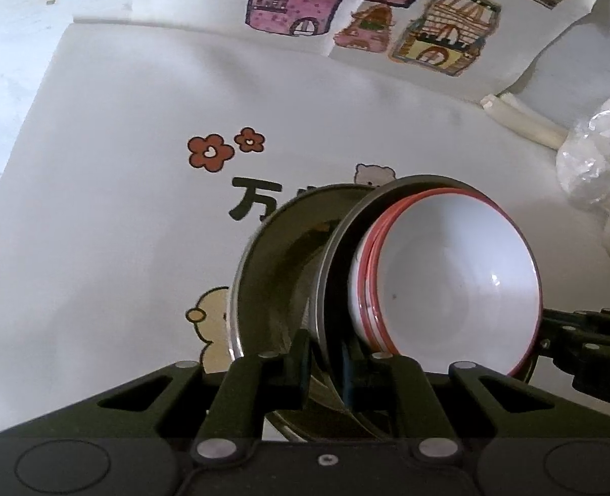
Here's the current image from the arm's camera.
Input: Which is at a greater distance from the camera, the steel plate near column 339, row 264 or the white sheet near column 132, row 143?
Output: the white sheet
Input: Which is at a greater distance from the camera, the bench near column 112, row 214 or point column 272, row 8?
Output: point column 272, row 8
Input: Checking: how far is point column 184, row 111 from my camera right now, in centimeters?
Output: 25.8 centimeters
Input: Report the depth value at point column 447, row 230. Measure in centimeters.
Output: 16.5 centimeters
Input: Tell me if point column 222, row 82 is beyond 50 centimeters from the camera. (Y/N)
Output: N
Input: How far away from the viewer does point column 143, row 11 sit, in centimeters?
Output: 26.3 centimeters
